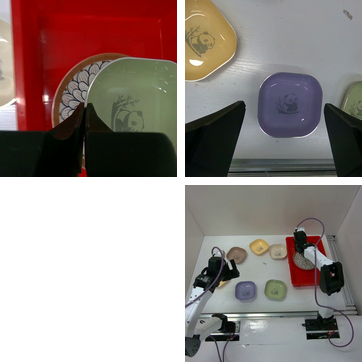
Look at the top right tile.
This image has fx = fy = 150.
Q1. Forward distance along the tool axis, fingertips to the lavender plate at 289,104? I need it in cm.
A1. 11 centimeters

